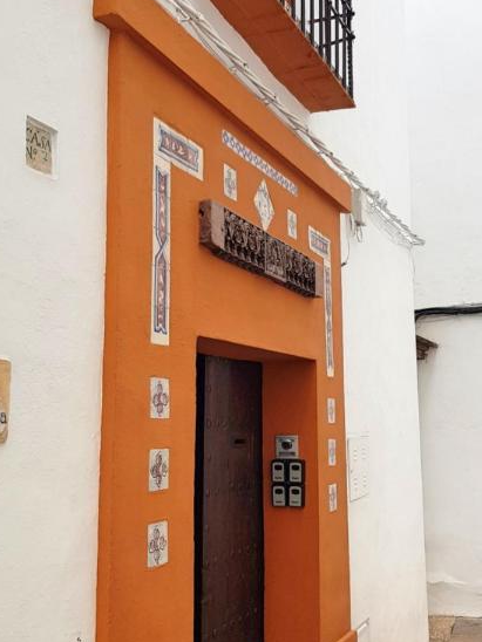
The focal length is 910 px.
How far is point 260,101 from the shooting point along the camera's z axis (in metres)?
4.01

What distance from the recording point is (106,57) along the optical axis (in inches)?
111

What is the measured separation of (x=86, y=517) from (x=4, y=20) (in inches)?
54.6

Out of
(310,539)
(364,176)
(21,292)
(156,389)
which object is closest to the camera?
(21,292)

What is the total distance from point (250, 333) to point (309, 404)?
0.88 metres

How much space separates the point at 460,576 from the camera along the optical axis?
793 centimetres

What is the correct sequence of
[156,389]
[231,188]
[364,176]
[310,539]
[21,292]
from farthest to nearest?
[364,176]
[310,539]
[231,188]
[156,389]
[21,292]

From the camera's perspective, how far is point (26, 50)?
2.46m

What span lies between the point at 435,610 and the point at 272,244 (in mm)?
5169

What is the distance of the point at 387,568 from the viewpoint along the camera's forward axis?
18.4 ft

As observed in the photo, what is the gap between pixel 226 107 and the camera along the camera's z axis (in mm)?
3524

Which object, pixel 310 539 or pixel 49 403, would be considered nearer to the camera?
pixel 49 403

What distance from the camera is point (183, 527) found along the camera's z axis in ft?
10.1

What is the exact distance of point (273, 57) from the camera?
4159 millimetres

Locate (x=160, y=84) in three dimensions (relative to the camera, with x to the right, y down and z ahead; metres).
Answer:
(-0.28, -0.81, 3.09)

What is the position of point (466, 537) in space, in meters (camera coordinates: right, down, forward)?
(1.96, 1.87, 7.95)

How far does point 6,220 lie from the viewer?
235 centimetres

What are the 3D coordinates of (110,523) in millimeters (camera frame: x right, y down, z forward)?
(-376, 584, 2655)

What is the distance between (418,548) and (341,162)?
2883 millimetres

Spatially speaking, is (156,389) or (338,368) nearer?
(156,389)

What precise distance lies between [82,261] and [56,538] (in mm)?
780

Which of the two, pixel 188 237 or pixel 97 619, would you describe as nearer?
pixel 97 619

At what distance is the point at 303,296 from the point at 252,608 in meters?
1.47
